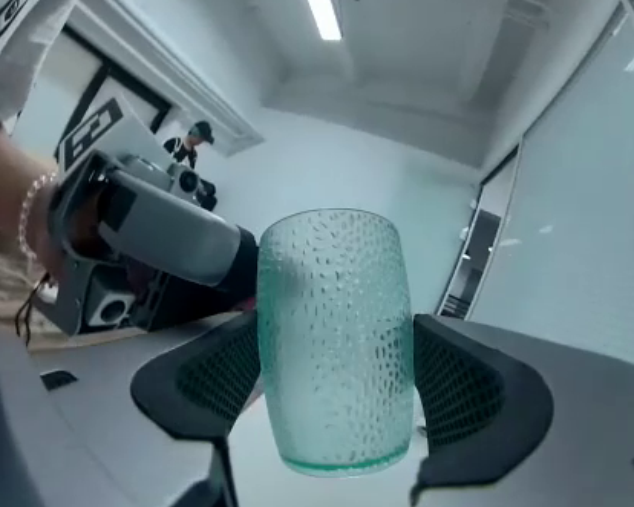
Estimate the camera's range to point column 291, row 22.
roughly 195.3 centimetres
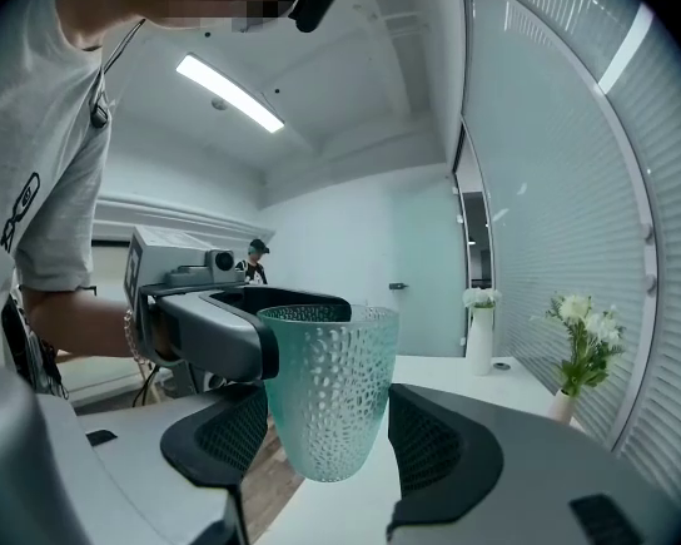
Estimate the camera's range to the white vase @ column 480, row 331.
roughly 54.7 centimetres
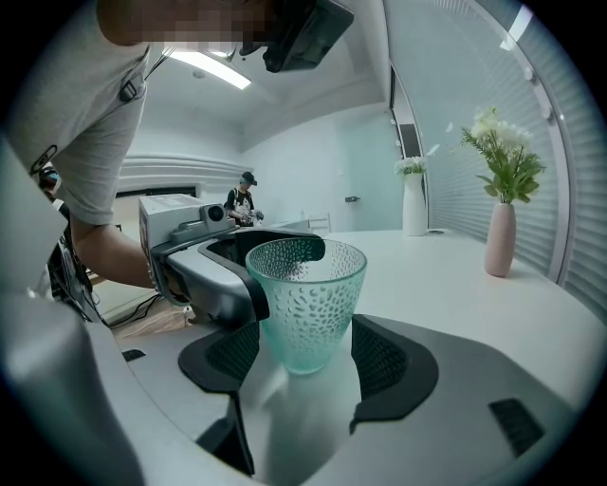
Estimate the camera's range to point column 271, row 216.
roughly 293.4 centimetres
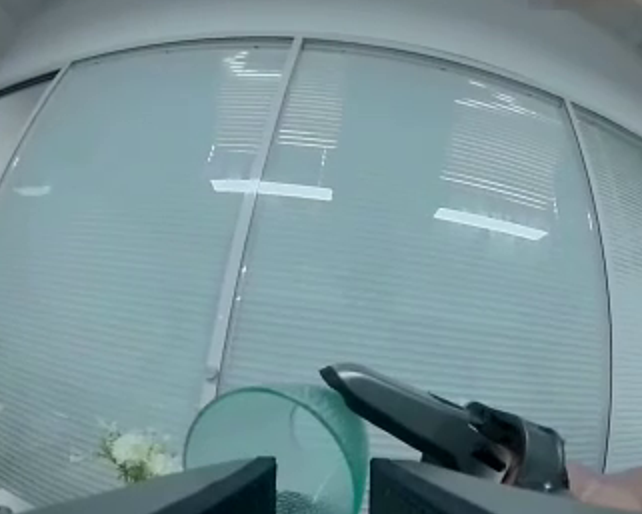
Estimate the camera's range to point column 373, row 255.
roughly 76.5 centimetres
